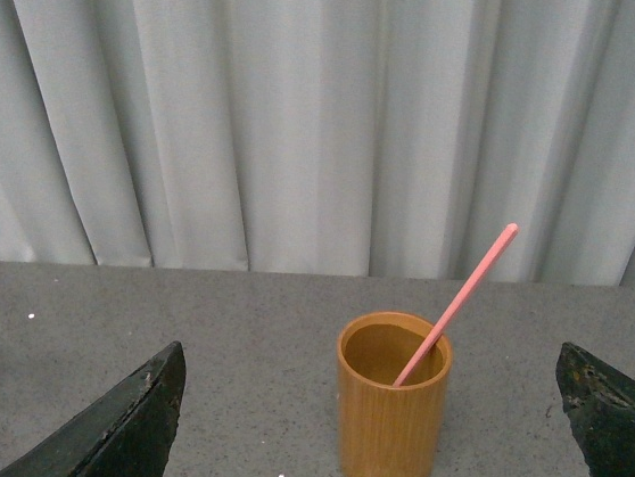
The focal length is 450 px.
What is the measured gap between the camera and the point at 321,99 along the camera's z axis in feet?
1.705

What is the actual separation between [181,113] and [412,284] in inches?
14.48

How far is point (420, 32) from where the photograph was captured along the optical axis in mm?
511

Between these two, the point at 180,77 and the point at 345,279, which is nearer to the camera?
the point at 180,77

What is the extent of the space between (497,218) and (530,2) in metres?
0.266

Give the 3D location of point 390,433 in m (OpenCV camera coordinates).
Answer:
(0.051, 0.136, 0.310)

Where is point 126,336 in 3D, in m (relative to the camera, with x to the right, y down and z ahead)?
(-0.223, 0.115, 0.529)

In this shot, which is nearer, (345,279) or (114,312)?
(114,312)

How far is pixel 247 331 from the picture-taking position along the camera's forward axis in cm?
53.4

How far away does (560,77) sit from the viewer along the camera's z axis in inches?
19.90

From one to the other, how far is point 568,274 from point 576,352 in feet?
2.141

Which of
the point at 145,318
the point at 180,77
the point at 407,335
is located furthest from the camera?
the point at 145,318

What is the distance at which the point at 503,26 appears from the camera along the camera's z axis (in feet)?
1.697

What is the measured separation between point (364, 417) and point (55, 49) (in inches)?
19.66

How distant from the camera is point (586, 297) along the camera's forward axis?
590mm

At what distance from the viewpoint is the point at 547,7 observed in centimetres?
49.3

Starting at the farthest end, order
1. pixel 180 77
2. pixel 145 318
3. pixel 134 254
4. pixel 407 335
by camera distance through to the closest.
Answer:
pixel 134 254 > pixel 145 318 > pixel 180 77 > pixel 407 335

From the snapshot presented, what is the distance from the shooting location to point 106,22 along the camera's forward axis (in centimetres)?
53.0

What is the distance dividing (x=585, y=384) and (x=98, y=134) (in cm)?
58.9

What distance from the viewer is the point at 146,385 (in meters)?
0.082

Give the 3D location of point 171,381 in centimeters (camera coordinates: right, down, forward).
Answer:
(-2.9, 2.9, 9.0)

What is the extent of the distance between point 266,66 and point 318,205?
0.177 m

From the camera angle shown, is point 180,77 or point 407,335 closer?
point 407,335
